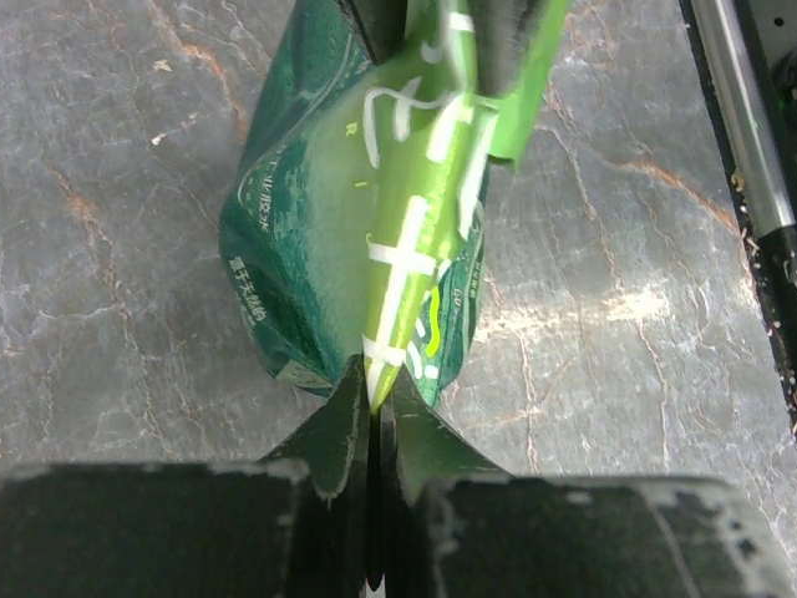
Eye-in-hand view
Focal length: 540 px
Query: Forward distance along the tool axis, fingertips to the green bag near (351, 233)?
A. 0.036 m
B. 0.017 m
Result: B.
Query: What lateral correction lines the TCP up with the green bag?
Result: Left 0.006 m.
